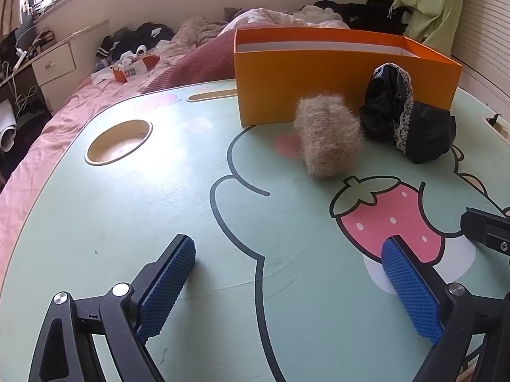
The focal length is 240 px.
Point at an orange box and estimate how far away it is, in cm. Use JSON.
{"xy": [282, 65], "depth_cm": 17.5}
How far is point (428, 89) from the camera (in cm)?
21.4
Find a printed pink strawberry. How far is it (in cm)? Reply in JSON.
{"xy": [370, 210], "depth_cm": 14.1}
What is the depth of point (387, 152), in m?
0.185
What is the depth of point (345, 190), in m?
0.154
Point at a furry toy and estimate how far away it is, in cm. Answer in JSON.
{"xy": [328, 130], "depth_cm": 14.4}
